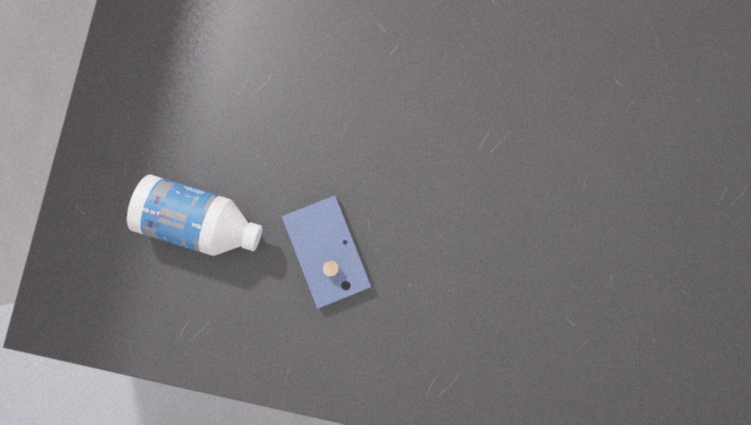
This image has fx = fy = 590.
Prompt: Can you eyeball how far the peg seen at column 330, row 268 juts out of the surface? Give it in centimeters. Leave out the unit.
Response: 1.5

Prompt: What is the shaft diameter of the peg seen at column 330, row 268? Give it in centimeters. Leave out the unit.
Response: 1.7

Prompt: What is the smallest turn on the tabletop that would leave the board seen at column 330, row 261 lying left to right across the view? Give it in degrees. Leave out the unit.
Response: 68

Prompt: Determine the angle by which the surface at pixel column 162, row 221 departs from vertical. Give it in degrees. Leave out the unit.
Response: 68

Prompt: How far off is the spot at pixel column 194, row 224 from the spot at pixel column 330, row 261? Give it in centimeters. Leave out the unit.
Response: 15.6

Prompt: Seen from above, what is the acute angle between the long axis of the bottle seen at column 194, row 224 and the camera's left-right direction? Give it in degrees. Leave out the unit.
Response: 17

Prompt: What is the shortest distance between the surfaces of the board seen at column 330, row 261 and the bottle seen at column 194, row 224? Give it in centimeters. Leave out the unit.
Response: 2.7

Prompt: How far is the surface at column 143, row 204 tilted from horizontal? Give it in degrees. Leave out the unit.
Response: 1

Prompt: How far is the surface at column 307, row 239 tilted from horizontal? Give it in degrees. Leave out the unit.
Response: 0

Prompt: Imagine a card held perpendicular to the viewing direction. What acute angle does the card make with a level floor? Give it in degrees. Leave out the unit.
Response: 4

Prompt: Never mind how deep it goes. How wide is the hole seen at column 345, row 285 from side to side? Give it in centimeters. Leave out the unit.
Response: 1.2

